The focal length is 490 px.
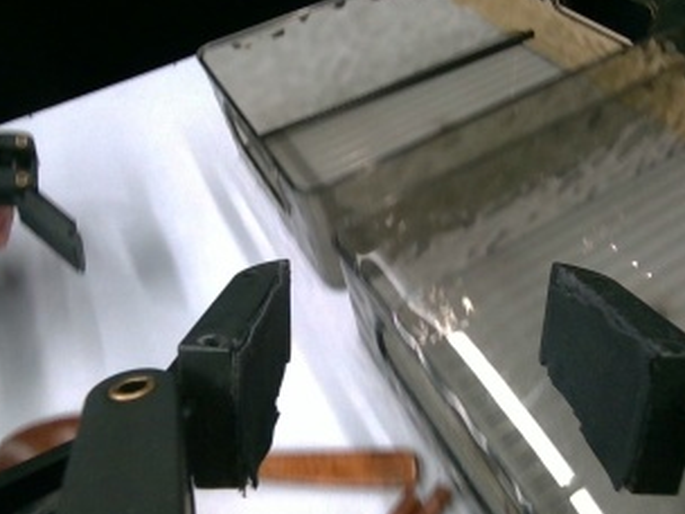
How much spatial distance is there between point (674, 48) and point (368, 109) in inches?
7.66

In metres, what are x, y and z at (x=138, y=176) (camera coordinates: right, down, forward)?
(-0.146, -0.057, 0.360)

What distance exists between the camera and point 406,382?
0.635 feet

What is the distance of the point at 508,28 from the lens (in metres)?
0.396

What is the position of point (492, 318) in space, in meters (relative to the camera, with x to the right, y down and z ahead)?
(0.076, 0.031, 0.243)

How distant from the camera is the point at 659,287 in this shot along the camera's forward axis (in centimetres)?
23.8

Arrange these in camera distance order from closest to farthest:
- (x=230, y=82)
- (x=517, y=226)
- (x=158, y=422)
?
(x=158, y=422) → (x=517, y=226) → (x=230, y=82)

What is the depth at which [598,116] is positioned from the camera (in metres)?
0.229

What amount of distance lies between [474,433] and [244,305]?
88 mm

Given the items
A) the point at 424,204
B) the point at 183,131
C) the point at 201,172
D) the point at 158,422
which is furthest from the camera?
the point at 183,131

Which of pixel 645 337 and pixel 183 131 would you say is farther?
pixel 183 131

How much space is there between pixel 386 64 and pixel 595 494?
1.010ft

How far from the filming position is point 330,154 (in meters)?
0.340

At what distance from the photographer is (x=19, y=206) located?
0.241 meters

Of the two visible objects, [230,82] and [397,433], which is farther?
[230,82]

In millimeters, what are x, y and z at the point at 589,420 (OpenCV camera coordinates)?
(44, 29, 84)

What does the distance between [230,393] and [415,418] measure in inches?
6.11

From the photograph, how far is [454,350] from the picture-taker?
0.236m

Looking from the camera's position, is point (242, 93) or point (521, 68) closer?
point (242, 93)

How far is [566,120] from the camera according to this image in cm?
21.8

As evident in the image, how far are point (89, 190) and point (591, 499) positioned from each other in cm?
35.8

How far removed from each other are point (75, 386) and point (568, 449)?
0.241 m

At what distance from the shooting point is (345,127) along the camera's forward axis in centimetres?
35.4
